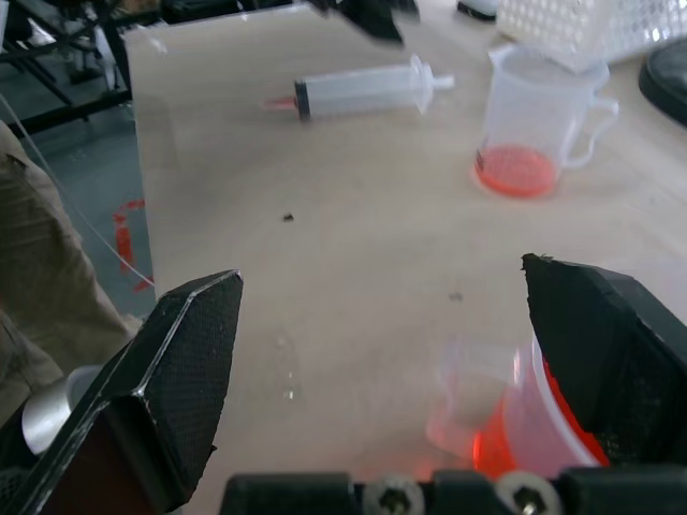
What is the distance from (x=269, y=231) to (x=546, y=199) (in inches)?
8.29

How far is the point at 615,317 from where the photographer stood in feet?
0.22

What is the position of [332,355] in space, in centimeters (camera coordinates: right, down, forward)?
(-0.6, 5.4, 23.7)

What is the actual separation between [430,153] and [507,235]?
0.11 metres

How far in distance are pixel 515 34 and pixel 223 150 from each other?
367 millimetres

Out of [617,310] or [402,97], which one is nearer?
[617,310]

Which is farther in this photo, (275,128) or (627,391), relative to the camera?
(275,128)

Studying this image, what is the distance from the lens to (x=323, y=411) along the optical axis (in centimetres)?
21.6

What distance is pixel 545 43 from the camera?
45.3 cm

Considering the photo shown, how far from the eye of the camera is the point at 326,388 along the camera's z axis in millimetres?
224

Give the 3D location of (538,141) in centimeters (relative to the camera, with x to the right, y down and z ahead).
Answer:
(13.4, -8.2, 28.6)

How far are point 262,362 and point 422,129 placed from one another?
26.0 cm

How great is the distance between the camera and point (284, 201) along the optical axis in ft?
1.07

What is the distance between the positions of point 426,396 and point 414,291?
0.07m

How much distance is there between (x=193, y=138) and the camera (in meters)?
0.39

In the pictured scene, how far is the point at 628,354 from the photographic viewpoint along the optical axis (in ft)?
0.21

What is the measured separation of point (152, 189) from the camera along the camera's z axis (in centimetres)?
34.7

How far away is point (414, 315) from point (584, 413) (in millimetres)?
178

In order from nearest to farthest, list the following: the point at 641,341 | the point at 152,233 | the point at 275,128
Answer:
the point at 641,341, the point at 152,233, the point at 275,128

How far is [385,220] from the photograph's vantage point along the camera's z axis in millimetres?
308

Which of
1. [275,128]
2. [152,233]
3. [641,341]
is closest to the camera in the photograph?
[641,341]

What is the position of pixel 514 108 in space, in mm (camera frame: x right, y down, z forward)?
(116, -102, 281)

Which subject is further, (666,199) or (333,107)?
(333,107)
